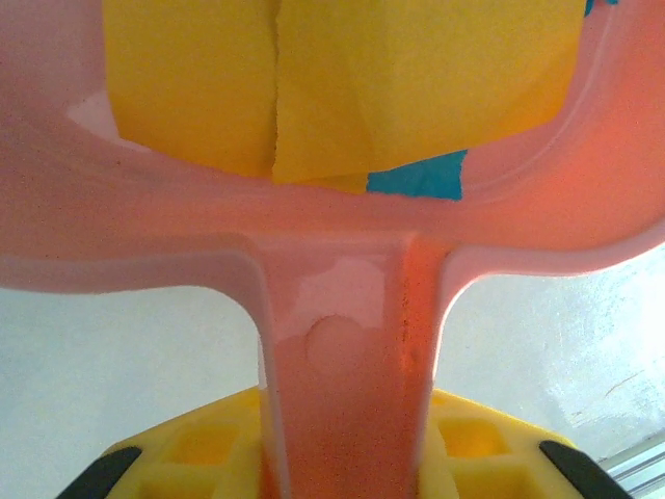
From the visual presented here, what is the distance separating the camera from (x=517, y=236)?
0.068m

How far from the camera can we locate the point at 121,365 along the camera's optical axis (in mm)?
122

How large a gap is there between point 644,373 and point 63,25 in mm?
244

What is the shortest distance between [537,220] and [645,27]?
4.4 centimetres

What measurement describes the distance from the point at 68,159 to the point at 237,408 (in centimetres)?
5.5

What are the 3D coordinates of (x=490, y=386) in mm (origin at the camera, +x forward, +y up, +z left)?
(166, -56, -65)

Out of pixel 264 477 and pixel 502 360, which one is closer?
pixel 264 477

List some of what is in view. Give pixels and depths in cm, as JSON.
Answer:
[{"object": "pink dustpan", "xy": [343, 344], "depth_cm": 6.2}]

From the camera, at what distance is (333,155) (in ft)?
0.246

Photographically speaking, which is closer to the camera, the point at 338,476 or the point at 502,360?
the point at 338,476

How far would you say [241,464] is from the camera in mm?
61

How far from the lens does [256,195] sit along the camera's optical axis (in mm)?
73

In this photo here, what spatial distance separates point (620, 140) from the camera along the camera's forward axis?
7.5 centimetres

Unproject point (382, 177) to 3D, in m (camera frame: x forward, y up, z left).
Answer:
(0.078, 0.014, -0.009)

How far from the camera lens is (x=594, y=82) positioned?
3.17 inches

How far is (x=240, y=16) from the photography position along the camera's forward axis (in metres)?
0.068

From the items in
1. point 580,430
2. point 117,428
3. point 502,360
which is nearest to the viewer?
point 117,428

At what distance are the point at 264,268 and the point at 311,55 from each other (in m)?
0.038
